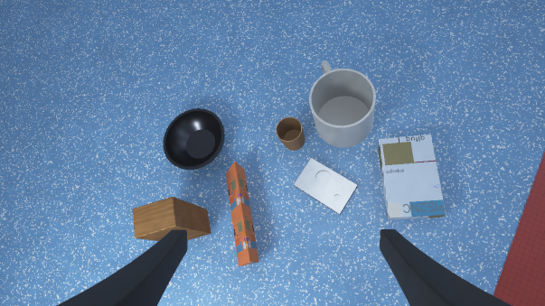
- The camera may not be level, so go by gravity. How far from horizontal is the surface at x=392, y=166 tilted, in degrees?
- 0 deg.
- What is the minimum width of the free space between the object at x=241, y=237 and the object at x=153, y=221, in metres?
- 0.034m.
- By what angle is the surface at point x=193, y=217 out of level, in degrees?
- 90 deg.
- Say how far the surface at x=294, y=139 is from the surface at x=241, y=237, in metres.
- 0.154m.
